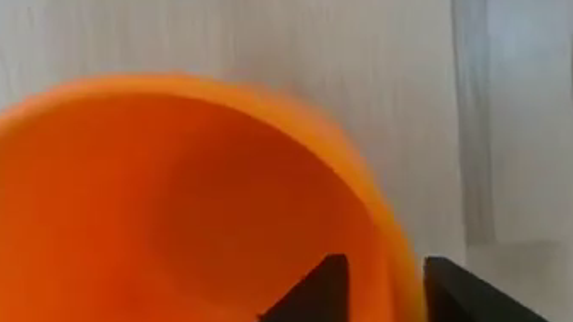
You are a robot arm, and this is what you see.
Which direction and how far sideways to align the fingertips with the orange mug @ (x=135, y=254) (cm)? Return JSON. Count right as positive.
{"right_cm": -6.1}
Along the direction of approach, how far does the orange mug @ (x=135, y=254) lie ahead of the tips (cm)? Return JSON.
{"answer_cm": 2.8}
